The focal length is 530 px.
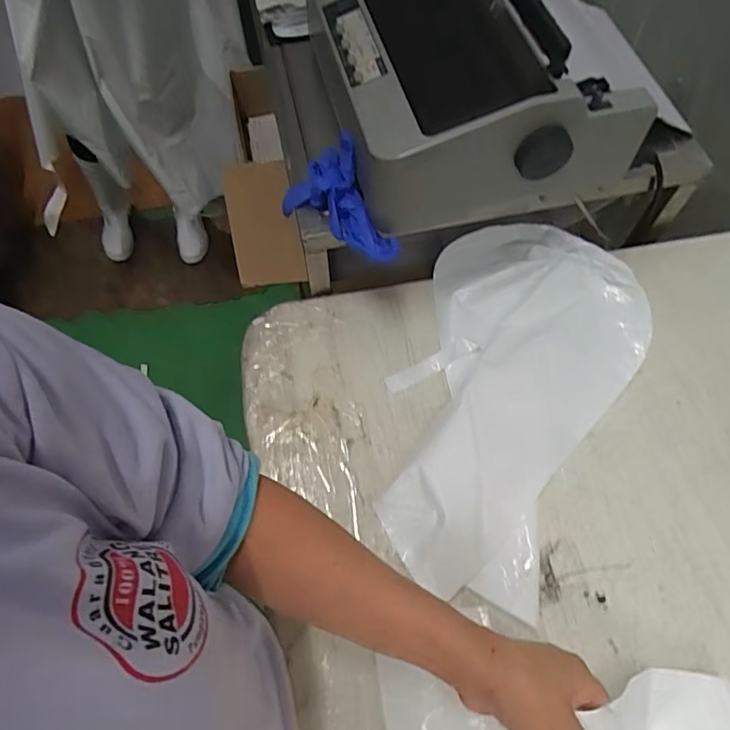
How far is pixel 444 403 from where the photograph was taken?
0.588 metres

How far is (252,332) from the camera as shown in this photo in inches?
24.45

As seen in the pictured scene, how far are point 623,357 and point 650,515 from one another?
0.553ft

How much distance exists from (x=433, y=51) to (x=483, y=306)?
337 mm

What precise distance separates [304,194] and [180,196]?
740 millimetres

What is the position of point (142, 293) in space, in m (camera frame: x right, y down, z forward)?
(-0.674, -0.217, 1.613)

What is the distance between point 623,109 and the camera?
1.548 feet

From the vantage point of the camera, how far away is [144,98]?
40.74 inches

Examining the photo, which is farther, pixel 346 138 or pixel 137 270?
pixel 137 270

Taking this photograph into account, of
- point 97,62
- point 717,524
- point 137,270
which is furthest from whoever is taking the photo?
point 137,270

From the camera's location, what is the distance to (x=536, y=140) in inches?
18.65

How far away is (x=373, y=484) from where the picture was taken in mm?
554

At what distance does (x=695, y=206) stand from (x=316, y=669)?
0.989m

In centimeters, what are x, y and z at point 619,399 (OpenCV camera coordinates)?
(27.8, 3.8, 58.0)

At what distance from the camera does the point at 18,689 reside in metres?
0.158

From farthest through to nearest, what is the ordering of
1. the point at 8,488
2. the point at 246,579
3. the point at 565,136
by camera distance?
the point at 565,136 > the point at 246,579 > the point at 8,488

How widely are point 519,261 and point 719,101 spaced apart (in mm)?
540

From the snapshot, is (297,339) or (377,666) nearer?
(377,666)

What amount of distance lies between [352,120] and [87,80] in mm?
798

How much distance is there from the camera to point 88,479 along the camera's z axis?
0.724ft

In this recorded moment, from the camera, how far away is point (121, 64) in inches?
40.81

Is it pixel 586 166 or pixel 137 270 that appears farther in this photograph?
pixel 137 270

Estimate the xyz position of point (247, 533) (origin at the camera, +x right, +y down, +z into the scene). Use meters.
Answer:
(-0.072, 0.103, 0.325)
